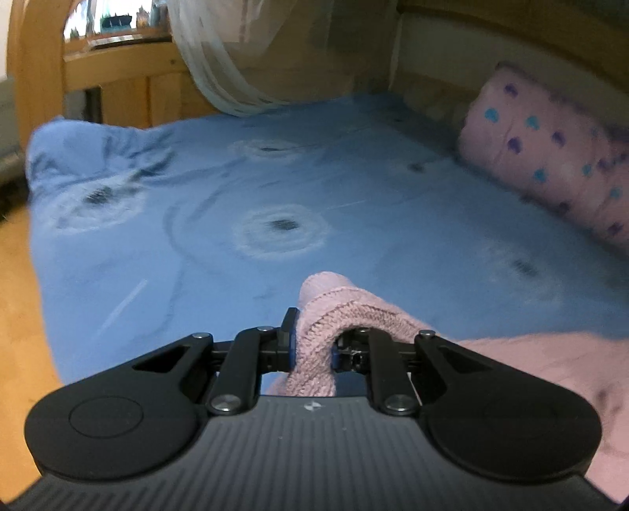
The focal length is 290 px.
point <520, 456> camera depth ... 0.035 metres
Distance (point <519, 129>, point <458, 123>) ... 0.658 metres
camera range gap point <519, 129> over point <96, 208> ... 0.252 metres
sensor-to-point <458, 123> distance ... 1.193 metres
